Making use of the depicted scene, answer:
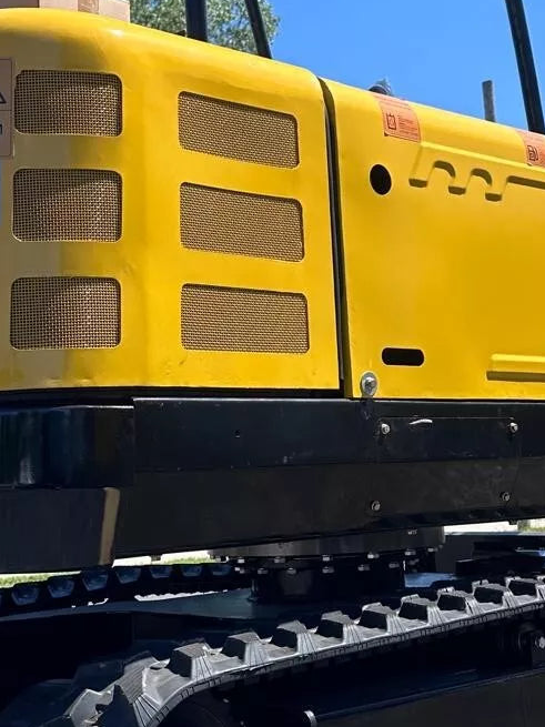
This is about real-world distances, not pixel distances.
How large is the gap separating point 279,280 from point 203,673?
111 centimetres

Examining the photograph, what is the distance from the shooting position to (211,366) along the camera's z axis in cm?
357

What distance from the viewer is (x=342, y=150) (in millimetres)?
4014

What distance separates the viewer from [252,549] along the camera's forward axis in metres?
4.54

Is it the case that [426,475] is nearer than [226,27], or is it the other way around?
[426,475]

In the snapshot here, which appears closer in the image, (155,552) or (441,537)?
(155,552)

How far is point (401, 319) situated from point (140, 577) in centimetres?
186

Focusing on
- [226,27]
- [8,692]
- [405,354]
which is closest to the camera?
[405,354]

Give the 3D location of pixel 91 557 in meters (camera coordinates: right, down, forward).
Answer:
(-0.46, 0.49, 3.34)

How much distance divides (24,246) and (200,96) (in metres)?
0.70

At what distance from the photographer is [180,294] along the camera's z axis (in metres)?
3.53

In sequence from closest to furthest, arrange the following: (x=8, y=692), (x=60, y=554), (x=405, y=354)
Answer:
(x=60, y=554) → (x=405, y=354) → (x=8, y=692)

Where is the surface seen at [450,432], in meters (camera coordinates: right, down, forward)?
(0.57, 0.22, 4.20)

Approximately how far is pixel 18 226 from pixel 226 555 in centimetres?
258

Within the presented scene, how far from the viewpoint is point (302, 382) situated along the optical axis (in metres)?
3.80

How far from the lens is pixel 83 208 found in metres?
3.40

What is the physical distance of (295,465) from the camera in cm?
376

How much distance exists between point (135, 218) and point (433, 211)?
1.22m

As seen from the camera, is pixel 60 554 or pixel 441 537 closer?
pixel 60 554

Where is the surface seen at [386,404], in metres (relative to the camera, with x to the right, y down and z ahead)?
(0.35, 0.12, 4.03)

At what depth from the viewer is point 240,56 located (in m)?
3.78

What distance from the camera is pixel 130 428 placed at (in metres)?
3.35

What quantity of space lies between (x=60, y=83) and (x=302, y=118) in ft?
2.66
